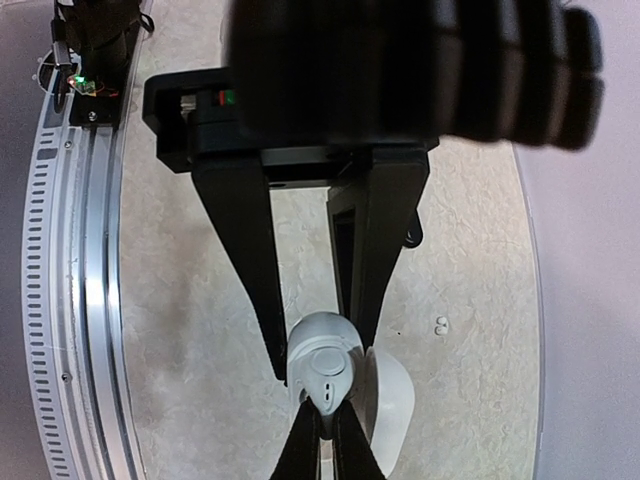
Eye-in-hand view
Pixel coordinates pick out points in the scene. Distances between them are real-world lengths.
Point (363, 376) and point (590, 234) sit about 644 millimetres from each other.
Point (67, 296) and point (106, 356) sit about 81 millimetres from each other.
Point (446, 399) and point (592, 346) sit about 329 millimetres from each other.
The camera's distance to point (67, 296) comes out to 307 millimetres.
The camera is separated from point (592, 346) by 487 millimetres.
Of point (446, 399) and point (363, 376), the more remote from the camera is point (446, 399).
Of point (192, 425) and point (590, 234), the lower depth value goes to point (192, 425).
